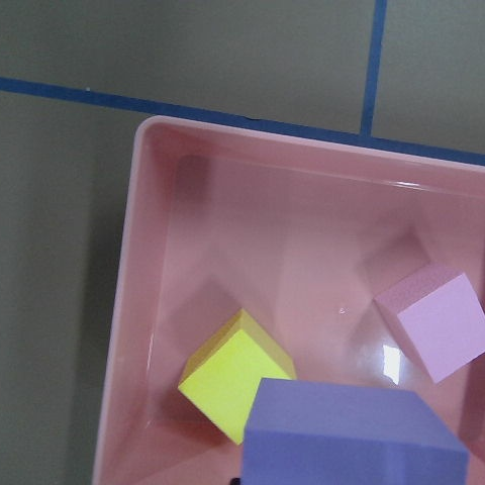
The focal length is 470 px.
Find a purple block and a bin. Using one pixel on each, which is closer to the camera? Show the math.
Purple block: pixel (351, 438), depth: about 12.8 cm
Bin: pixel (137, 304), depth: about 32.3 cm
Depths: 12.8 < 32.3
Closer: purple block
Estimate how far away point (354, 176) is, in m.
0.397
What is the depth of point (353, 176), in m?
0.397
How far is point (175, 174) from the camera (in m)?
0.379
